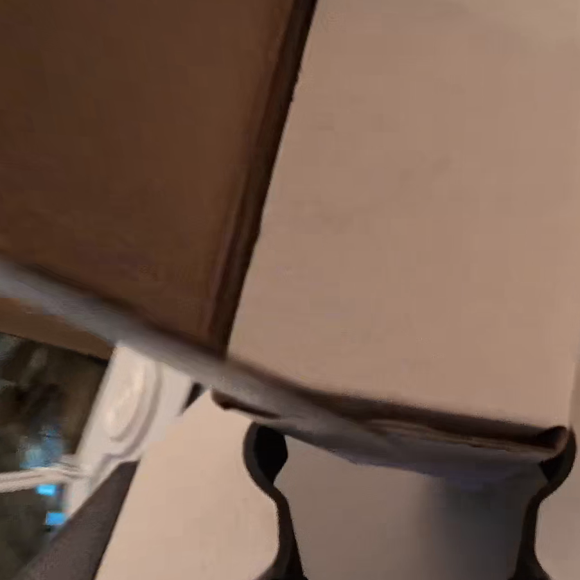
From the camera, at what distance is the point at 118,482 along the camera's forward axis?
91 millimetres

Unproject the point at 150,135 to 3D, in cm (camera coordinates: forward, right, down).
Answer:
(6.8, -1.4, -1.6)

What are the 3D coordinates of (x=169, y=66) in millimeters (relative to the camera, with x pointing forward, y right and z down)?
(70, -12, -24)

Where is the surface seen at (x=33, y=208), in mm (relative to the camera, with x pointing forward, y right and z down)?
(53, -21, -6)

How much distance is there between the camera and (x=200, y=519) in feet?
0.262

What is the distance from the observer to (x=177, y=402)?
1.199 feet

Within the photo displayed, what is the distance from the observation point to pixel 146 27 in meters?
0.067

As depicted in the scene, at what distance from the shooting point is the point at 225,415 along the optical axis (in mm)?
105

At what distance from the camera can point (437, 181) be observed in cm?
7.8

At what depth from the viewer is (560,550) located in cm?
6.1

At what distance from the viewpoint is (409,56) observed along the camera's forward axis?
0.086m

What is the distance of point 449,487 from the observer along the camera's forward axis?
165mm
